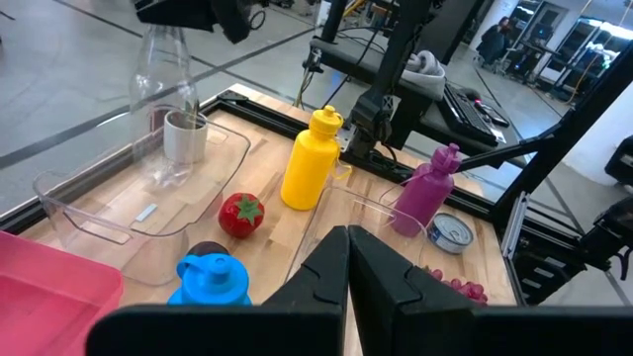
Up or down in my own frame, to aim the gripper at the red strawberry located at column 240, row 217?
down
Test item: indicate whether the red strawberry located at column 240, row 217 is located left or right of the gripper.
left
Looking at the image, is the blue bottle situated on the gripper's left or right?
left
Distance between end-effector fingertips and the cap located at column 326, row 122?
about 407 mm
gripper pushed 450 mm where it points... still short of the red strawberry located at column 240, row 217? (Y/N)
N
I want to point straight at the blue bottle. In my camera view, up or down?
down
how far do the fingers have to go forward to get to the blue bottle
about 89 mm
